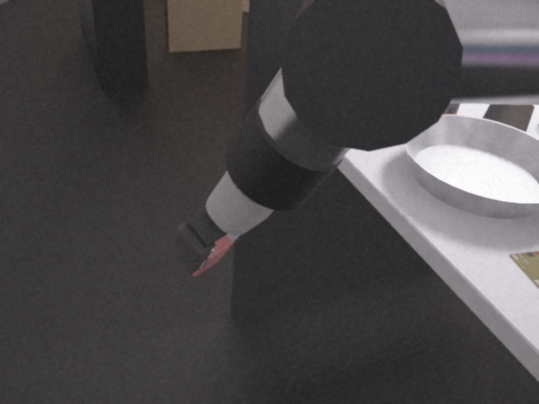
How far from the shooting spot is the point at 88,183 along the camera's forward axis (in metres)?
1.981

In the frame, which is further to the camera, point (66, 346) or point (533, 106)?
point (66, 346)

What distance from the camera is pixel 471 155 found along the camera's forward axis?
78.4 centimetres

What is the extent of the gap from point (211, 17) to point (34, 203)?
185.2cm

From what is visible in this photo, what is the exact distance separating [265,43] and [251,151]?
0.755 meters

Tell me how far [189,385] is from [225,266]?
1.511ft

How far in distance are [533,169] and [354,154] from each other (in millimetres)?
274

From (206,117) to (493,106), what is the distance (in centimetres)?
177.1

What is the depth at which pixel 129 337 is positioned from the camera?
140.8 centimetres

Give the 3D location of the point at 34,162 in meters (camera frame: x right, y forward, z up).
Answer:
(-0.987, 2.065, 0.168)

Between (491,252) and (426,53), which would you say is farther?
(491,252)

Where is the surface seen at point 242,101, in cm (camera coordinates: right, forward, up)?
(-15.1, 270.8, 55.5)

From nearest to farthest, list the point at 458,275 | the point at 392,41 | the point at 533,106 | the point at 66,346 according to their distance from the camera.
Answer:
the point at 392,41, the point at 458,275, the point at 533,106, the point at 66,346

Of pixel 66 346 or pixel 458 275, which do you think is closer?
pixel 458 275

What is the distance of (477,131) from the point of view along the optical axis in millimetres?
803

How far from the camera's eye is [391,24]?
0.717ft

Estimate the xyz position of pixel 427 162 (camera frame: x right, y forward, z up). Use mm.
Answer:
(242, 753, 60)

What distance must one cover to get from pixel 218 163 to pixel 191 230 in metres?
1.841

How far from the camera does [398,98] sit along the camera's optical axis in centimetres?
23.8

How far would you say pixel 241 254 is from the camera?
1345mm

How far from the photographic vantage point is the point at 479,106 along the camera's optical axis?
952 mm

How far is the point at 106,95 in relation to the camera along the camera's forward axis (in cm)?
261.9

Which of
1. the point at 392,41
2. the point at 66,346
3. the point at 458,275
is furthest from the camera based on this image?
the point at 66,346
